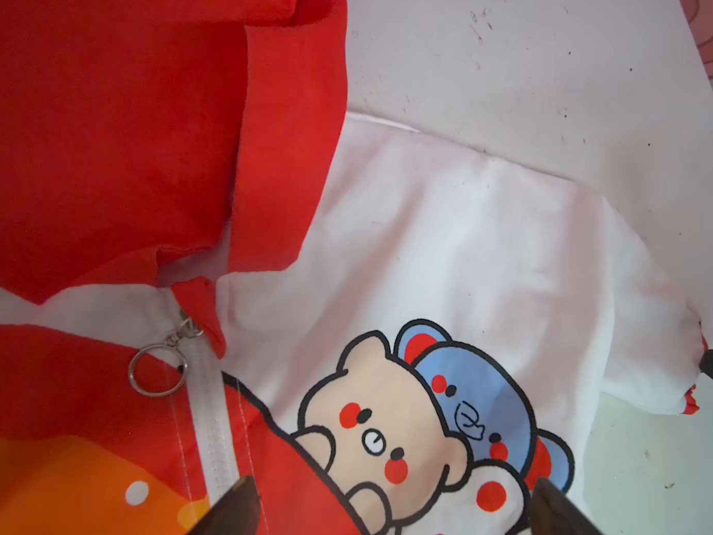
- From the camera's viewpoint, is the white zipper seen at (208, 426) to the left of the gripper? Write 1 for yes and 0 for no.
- 1
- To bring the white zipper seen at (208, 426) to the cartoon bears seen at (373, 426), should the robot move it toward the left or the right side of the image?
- Right
